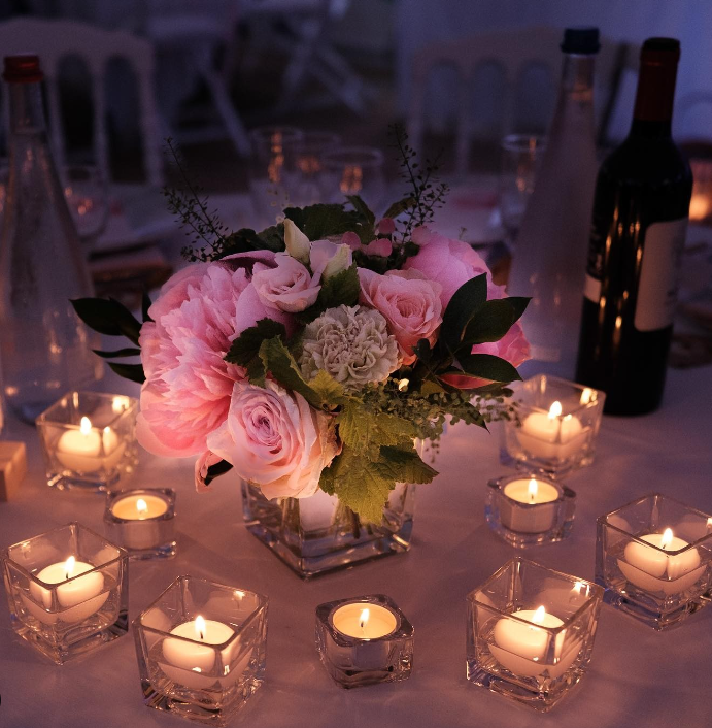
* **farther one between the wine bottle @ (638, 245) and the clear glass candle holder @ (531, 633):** wine bottle
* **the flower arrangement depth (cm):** 84.3
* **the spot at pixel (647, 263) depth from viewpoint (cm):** 107.8
